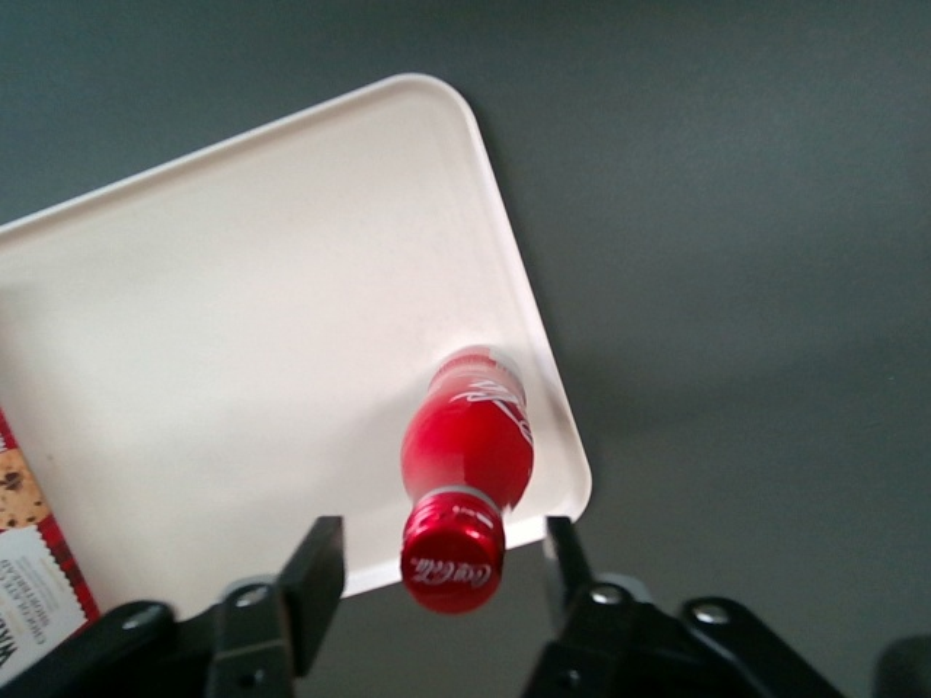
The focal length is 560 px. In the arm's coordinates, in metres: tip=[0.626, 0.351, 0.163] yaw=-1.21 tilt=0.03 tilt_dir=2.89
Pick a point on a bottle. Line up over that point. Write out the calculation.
Bottle: pixel (469, 445)
Going straight down, the gripper lands at: (436, 542)
Offset right in the picture ≈ 0.008 m
Offset up in the picture ≈ 0.016 m
Picture right, in the arm's axes = (cos(yaw), sin(yaw)) = (cos(-1.21), sin(-1.21)) = (0.353, -0.936)
Picture up, in the arm's axes = (-sin(yaw), cos(yaw)) = (0.936, 0.353)
Move = offset right × picture right + offset up × picture up = 0.008 × (0.353, -0.936) + 0.016 × (0.936, 0.353) = (0.018, -0.002) m
Goal = tip + move = (0.626, 0.351) + (0.018, -0.002) = (0.644, 0.349) m
Length of the move = √(0.018² + (-0.002)²) = 0.018 m
Already lined up (within 0.02 m)? 0.018 < 0.02, so yes
